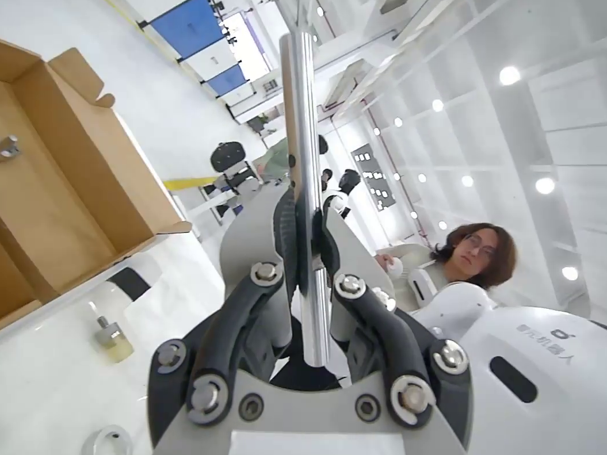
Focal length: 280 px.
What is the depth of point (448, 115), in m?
4.89
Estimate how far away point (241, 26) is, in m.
5.42
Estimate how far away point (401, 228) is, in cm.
694.0
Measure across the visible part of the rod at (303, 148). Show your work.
Physical span ≈ 15.7 cm
Endpoints: (295, 30), (319, 366)
Span in pixels = √((319 − 295)² + (366 − 30)²) = 337 px
